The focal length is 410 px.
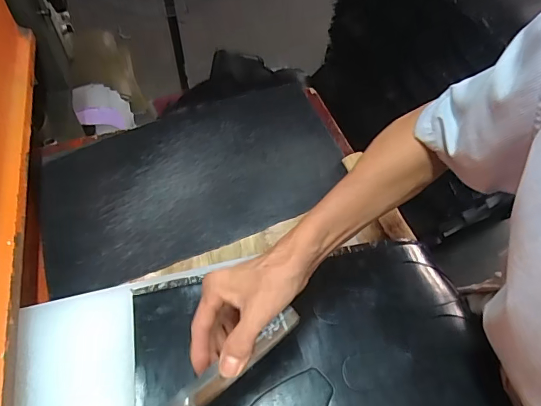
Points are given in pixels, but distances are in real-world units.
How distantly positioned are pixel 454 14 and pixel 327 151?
27.72 inches

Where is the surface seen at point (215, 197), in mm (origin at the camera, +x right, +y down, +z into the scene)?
(-87, -9, 653)

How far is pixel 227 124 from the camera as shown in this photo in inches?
29.08

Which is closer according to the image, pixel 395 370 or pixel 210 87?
pixel 395 370

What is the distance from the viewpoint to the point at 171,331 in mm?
469

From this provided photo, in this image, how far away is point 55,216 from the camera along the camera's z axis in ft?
2.077

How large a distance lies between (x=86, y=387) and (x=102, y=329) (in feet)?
0.203

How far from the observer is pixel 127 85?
87.01 inches

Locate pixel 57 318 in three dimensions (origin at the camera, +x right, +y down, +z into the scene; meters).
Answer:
(-0.248, 0.134, 0.481)

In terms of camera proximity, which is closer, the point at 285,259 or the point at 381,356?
the point at 285,259

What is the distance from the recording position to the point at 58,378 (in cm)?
44.4

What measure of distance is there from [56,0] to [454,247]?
1574mm

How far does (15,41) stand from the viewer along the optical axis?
0.679 m

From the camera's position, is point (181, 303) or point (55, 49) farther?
point (55, 49)

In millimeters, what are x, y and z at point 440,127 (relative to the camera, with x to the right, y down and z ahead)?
(166, -74, 404)

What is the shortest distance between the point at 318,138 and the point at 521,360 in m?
0.486

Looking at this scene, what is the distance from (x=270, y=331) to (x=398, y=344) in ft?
0.559

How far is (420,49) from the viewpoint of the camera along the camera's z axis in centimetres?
117.7

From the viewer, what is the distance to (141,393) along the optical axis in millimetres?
425

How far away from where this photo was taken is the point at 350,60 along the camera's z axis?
169.8 cm

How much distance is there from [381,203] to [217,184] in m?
0.311

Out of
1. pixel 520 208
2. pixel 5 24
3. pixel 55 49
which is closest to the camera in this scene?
pixel 520 208

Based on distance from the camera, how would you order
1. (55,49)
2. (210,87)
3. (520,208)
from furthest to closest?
1. (210,87)
2. (55,49)
3. (520,208)
